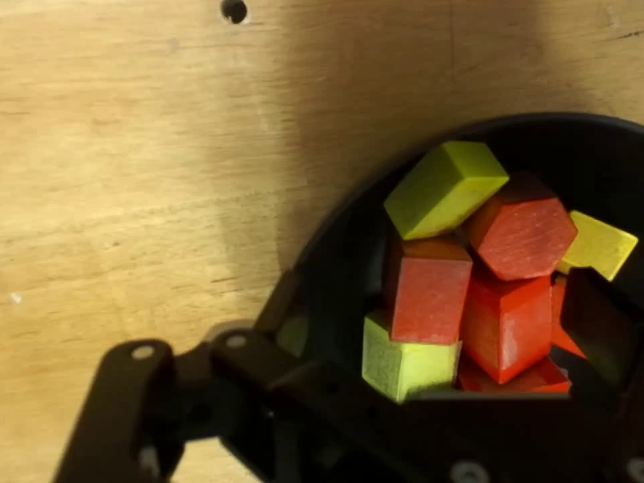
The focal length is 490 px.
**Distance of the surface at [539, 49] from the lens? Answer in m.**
I'd estimate 0.187 m.

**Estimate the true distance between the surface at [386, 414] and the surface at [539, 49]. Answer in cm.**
Looks like 16.5 cm.

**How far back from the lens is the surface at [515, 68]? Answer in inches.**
Estimated at 7.5 in.

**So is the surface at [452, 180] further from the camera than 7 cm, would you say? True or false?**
true

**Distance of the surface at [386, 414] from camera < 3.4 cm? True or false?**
false

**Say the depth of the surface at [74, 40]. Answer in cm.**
Around 18.7 cm.

